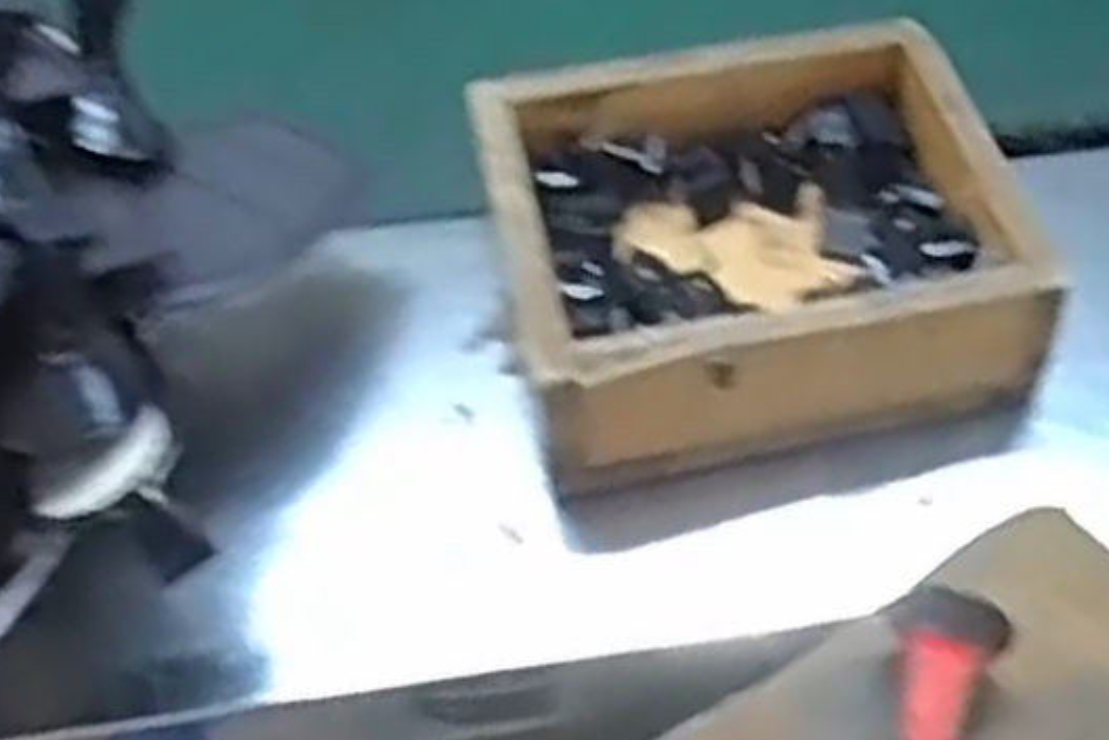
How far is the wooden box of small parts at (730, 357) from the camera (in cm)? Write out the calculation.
Endpoints: (511, 338), (1044, 229)
Actual size ~ 20.0 cm
Size in pixels = sqrt((1044 - 511)**2 + (338 - 229)**2) = 544 px
Focal length ~ 1580 px
Depth = focal length * actual size / size in pixels = 1580 * 20.0 / 544 = 58.1 cm
